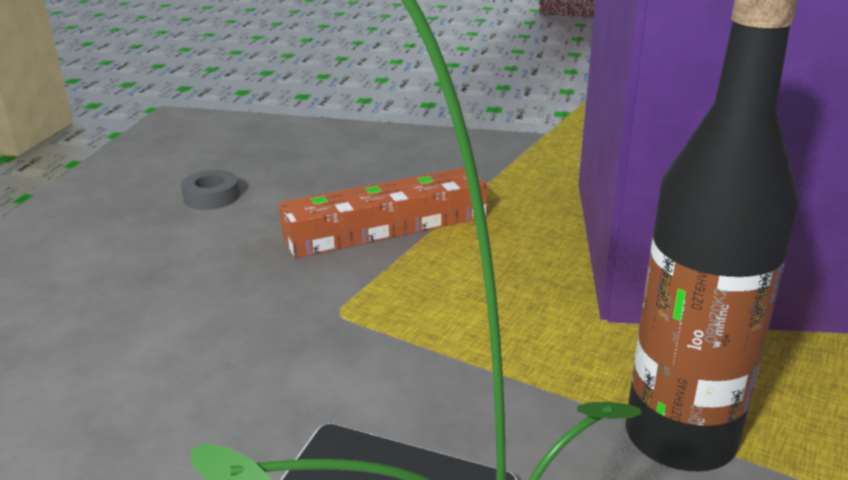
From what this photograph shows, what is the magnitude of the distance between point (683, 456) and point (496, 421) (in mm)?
246

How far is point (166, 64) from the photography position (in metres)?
3.414

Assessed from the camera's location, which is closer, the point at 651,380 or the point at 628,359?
the point at 651,380

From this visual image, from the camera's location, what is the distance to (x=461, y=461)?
0.529m

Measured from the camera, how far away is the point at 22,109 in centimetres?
257.8

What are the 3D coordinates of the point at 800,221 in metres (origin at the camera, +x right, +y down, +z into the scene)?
(0.285, -0.014, 0.614)

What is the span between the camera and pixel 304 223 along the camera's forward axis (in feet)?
2.480

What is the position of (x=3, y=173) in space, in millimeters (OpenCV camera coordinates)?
(-1284, -203, 2477)

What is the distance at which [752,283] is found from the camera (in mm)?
458

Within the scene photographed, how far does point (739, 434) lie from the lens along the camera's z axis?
20.86 inches

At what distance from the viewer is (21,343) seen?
0.658m

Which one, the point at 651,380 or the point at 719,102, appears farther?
the point at 651,380

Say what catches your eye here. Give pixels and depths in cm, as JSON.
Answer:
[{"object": "bottle", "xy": [717, 257], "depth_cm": 45.2}]

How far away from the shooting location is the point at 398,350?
2.117 ft

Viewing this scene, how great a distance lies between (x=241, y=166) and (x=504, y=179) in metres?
0.309

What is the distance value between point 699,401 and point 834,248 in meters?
0.211

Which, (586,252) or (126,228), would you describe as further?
(126,228)

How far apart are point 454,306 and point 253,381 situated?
0.602 feet
